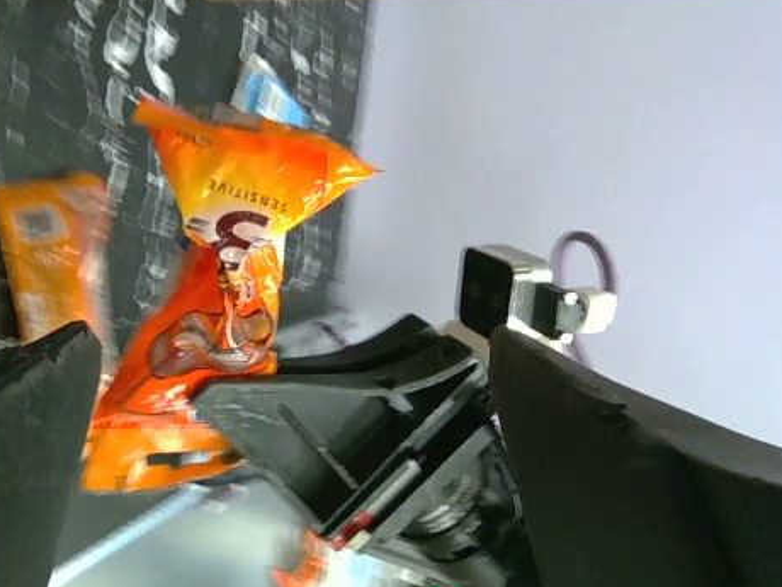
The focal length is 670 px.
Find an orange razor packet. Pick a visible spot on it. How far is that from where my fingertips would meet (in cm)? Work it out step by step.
Where the fingertips would meet: pixel (298, 344), depth ≈ 14.9 cm
Orange razor packet: pixel (53, 222), depth ≈ 37.2 cm
Forward = object depth - fingertip depth = 37.2 - 14.9 = 22.3 cm
Right of the fingertips ≈ -14.1 cm
Down from the fingertips ≈ -4.0 cm
Distance = √(forward² + right² + down²) = √(22.3² + (-14.1)² + (-4.0)²) = 26.7 cm
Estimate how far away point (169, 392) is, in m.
0.24
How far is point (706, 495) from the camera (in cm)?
7.3
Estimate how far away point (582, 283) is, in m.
0.77
